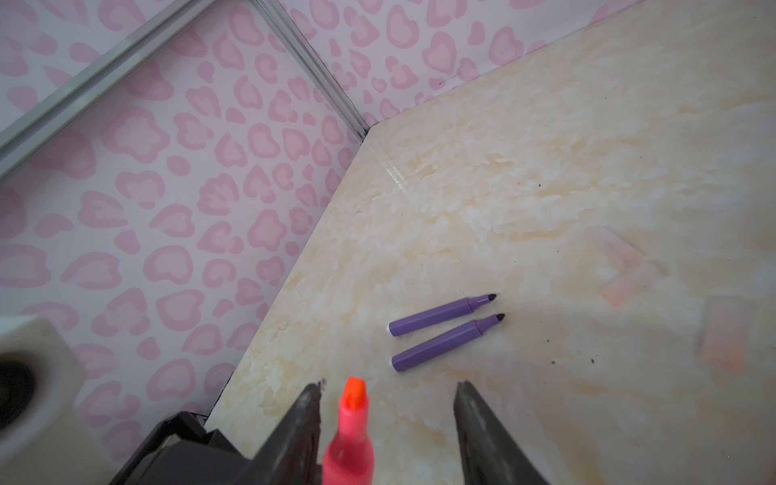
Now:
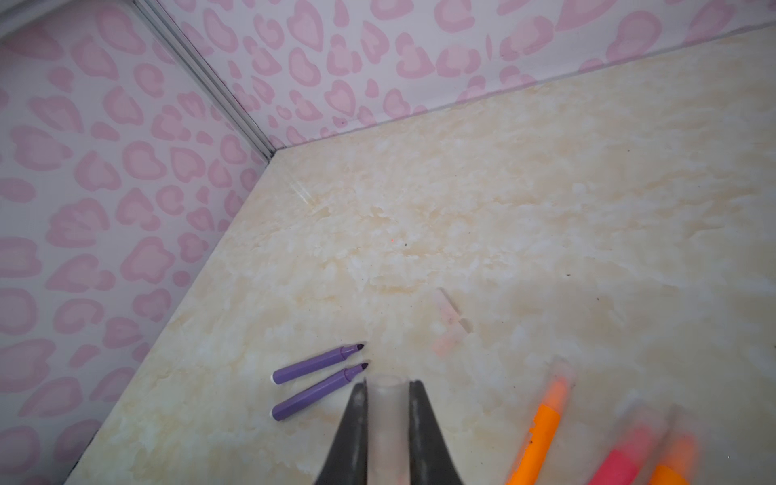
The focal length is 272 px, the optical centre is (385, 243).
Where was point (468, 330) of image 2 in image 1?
[663, 273]
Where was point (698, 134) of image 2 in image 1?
out of view
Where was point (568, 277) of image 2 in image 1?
out of view
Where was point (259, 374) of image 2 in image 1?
[372, 326]
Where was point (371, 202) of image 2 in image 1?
[485, 150]
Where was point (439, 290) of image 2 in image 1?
[603, 227]
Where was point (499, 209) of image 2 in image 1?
[692, 121]
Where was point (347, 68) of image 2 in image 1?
[449, 15]
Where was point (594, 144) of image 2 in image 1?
out of view
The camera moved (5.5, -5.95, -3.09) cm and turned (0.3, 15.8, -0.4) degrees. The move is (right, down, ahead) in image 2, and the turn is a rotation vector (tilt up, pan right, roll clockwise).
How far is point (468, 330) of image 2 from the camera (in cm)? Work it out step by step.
Same point in image 1: (663, 273)
Lens distortion: small
With the camera's turn undone = (663, 273) rotated by (-0.3, -15.8, 0.4) degrees = (541, 270)
Parallax in x = 541 - 468 = 73 px
Pixels from centre = 541 - 385 = 156 px
Depth = (focal length × move right - pixels from centre × move ahead) / parallax = (272 × 5.5 - 156 × (-3.09)) / 73 = (1496 - (-482.04)) / 73 = 1978.04 / 73 = 27.1 cm
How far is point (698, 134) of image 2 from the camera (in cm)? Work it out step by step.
Same point in image 1: out of view, so can't triangulate
Estimated depth ≈ 28.5 cm
